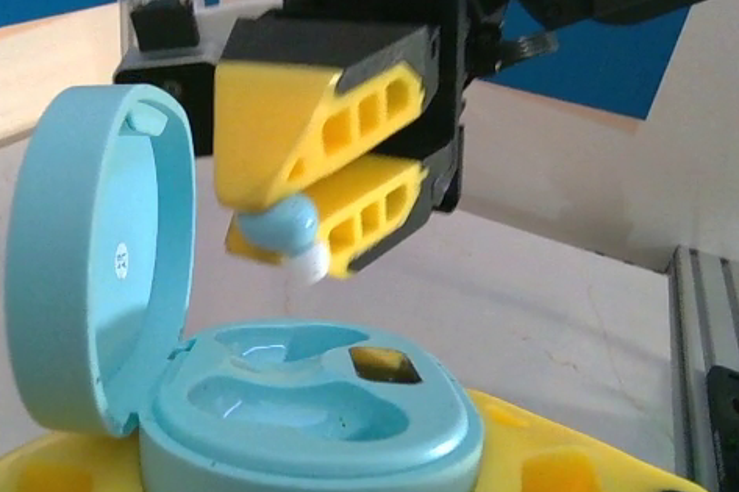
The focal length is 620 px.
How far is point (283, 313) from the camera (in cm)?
50.1
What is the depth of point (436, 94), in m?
0.191
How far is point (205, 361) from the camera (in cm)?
8.3
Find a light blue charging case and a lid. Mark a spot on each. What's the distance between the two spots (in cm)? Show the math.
Light blue charging case: pixel (299, 459), depth ~ 5.8 cm
Lid: pixel (125, 266), depth ~ 9.1 cm
Offset across the image ~ 3.0 cm
Depth offset = 9.1 - 5.8 = 3.3 cm
Distance = sqrt(offset across the image**2 + depth offset**2) = sqrt(3.0**2 + 3.3**2) = 4.5 cm
